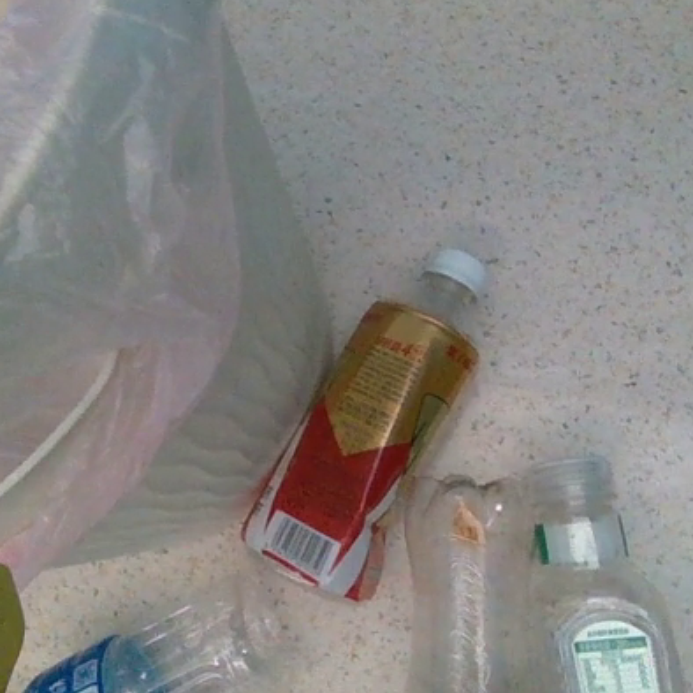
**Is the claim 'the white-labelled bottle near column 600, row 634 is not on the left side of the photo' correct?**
yes

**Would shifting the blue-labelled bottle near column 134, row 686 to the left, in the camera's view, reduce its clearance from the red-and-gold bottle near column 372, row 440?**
no

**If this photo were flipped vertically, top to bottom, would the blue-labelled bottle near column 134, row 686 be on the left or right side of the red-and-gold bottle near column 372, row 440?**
left

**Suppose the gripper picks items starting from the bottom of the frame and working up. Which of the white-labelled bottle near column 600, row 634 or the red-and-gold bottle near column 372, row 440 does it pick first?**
the white-labelled bottle

